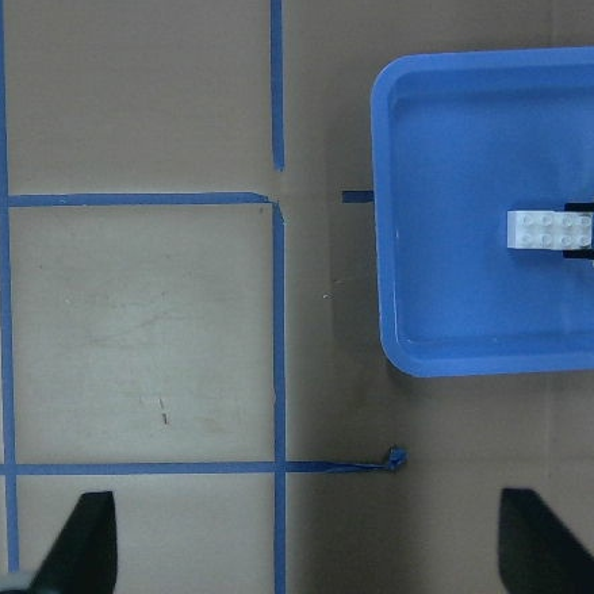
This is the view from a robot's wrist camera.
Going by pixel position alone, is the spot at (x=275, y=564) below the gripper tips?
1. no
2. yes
2
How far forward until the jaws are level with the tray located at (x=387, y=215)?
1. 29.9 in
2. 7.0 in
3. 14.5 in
3
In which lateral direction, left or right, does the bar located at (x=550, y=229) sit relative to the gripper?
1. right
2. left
1
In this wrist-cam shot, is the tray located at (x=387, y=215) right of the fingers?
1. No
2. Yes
2
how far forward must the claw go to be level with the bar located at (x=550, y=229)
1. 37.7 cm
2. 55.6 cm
1
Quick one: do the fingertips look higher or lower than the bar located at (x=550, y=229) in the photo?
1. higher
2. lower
2
